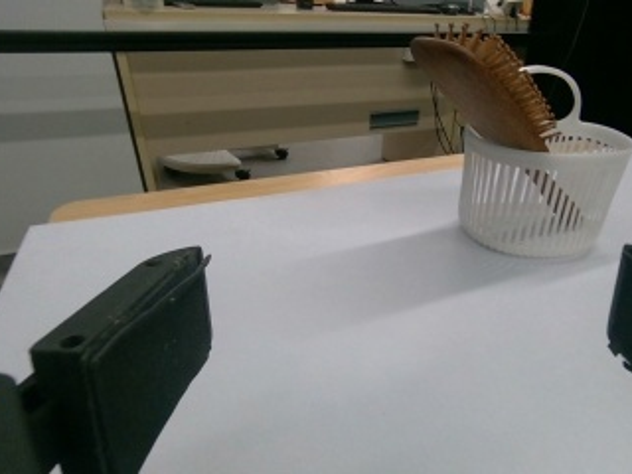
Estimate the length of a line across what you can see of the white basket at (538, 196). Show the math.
True span: about 13.0 cm
Edge pixels: (466, 135), (612, 195)
Span in pixels = sqrt((612 - 466)^2 + (195 - 135)^2) = 158 px
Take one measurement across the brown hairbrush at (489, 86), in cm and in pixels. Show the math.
True span: about 4.9 cm
Edge pixels: (461, 111), (518, 62)
Span in pixels = sqrt((518 - 461)^2 + (111 - 62)^2) = 75 px
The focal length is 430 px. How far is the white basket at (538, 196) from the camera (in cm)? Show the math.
Depth = focal length * true span / span in pixels = 430 * 13.0 / 158 = 35.4 cm
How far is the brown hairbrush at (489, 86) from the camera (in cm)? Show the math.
Depth = focal length * true span / span in pixels = 430 * 4.9 / 75 = 28.1 cm
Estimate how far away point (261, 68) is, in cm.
136.3
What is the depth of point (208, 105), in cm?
136.3
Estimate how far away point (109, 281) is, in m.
0.313
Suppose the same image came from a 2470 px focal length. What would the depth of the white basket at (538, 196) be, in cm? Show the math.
Depth = focal length * true span / span in pixels = 2470 * 13.0 / 158 = 203.2 cm
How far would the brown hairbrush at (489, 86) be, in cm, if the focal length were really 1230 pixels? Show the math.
Depth = focal length * true span / span in pixels = 1230 * 4.9 / 75 = 80.4 cm
